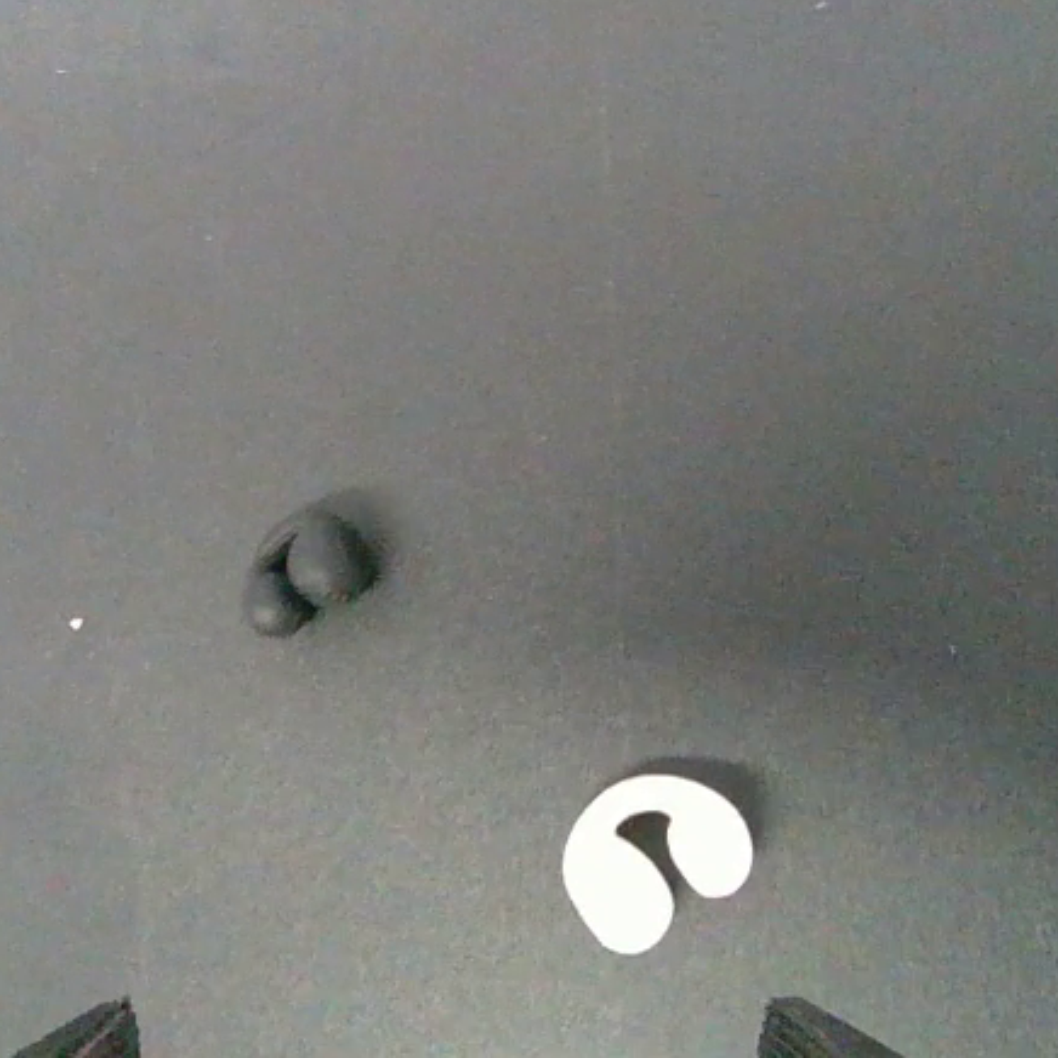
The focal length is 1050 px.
Input: To head to the white earbud @ (617, 886), should the black earbud @ (316, 561) move down or up in the image?
Output: down
Input: which direction does the black earbud @ (316, 561) need to be dragged to reach the white earbud @ (617, 886), right or left?
Output: right
Input: Is the black earbud @ (316, 561) less than 6 centimetres wide from edge to edge?
Output: yes
